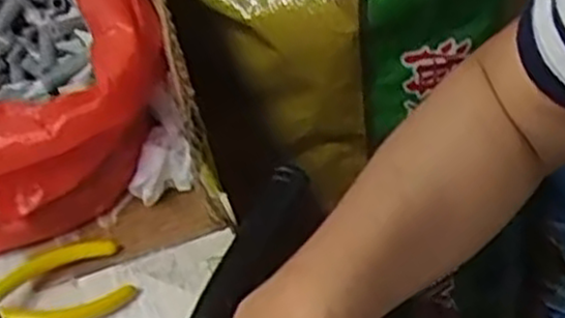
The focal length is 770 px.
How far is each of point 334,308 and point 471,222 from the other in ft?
0.356

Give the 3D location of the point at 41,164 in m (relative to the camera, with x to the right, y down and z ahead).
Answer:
(-0.120, 0.004, 0.406)

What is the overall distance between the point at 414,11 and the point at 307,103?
0.097 metres

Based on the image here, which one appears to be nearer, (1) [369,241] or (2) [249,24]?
(1) [369,241]

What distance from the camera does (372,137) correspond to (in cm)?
53.4

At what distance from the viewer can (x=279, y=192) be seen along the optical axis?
1.455ft

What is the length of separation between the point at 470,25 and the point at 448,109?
14.6 cm

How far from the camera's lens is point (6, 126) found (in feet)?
1.320

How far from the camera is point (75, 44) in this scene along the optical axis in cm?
49.8

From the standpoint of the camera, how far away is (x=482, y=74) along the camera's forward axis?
1.208 ft

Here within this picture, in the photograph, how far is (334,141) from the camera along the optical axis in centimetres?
54.7

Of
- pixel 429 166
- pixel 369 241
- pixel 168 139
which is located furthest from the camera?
pixel 168 139

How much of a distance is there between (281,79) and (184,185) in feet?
0.348

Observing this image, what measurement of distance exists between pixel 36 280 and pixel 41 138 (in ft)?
0.259

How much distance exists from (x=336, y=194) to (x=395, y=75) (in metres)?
0.116

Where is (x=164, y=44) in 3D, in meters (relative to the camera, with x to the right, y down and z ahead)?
(-0.067, -0.065, 0.464)

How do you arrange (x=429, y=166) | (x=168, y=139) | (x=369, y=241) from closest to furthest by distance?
(x=369, y=241), (x=429, y=166), (x=168, y=139)

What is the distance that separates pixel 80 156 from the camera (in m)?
0.416

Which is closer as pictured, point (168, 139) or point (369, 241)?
point (369, 241)

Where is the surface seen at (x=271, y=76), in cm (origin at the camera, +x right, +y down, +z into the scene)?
(-0.6, -5.3, 51.2)

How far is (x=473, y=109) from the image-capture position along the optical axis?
1.170 ft

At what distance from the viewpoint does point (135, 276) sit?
0.421 m
